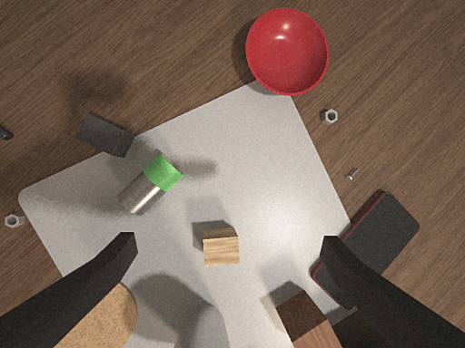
- the battery lateral side vs the fingertips: Left.
- fingers to the nut near (332, 115) forward along the approach axis: 6.7 inches.
- lateral move to align with the bolt near (350, 177): 6.0 inches to the right.
- the nut near (332, 115) sideways distance from gripper: 5.1 inches to the right.
- TCP approach offset of the battery: 3.5 inches.
